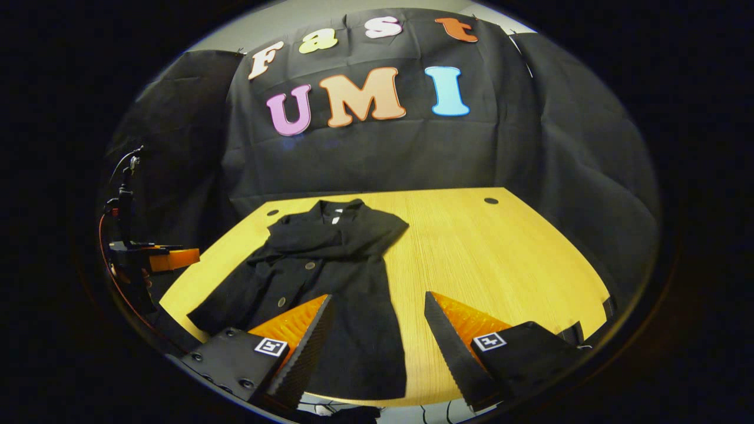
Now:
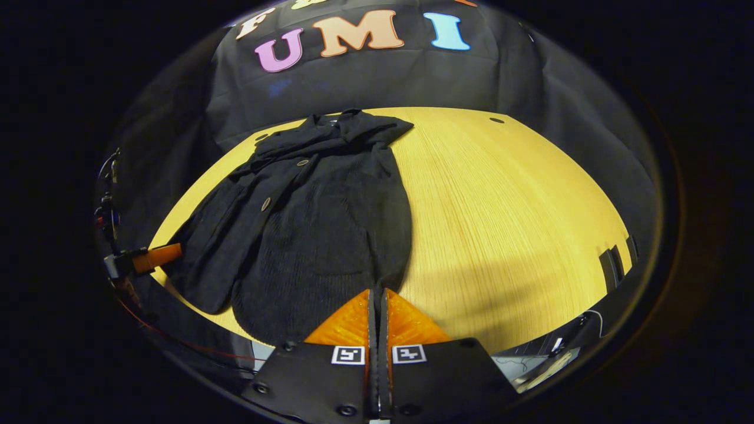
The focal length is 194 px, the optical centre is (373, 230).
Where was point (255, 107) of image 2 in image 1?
[268, 172]
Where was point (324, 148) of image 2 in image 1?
[328, 256]
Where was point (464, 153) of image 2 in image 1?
[448, 259]
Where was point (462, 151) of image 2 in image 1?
[447, 256]
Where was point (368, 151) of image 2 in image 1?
[364, 262]
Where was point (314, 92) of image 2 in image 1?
[322, 167]
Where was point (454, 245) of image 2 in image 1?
[415, 356]
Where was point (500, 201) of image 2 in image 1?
hidden
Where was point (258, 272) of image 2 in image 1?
hidden
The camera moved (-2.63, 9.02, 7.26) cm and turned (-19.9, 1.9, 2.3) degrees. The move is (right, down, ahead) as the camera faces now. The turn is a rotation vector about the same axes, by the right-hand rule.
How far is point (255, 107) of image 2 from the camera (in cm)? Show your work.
Same point in image 1: (268, 172)
Lens distortion: too large to triangulate
Depth by eye ~ 68.2 cm
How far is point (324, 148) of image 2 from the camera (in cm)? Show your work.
Same point in image 1: (328, 256)
Lens distortion: too large to triangulate
Depth by eye ~ 31.1 cm
